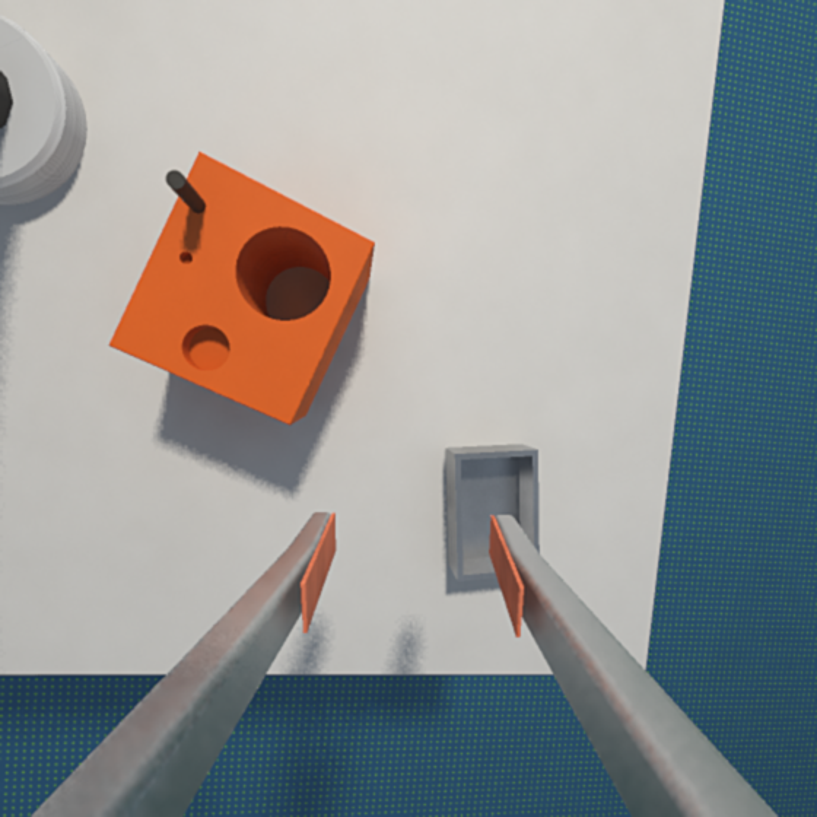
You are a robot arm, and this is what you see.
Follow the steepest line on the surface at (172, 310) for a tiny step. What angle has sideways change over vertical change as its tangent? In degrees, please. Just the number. 90
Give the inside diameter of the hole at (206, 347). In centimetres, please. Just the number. 2.0
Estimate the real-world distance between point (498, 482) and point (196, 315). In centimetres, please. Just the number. 19.5
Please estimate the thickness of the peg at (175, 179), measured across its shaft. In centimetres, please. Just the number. 0.7
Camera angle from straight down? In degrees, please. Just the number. 8
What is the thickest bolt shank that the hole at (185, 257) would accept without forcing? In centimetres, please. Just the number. 0.6
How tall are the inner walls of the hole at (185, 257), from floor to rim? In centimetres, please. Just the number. 0.4
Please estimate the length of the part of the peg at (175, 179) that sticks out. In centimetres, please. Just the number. 2.3
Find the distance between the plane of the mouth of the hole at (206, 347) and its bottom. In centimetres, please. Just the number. 0.8
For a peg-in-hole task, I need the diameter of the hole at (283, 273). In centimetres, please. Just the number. 4.2
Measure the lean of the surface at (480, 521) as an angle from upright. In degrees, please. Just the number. 90
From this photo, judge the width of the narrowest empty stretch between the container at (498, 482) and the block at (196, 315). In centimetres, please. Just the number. 8.8
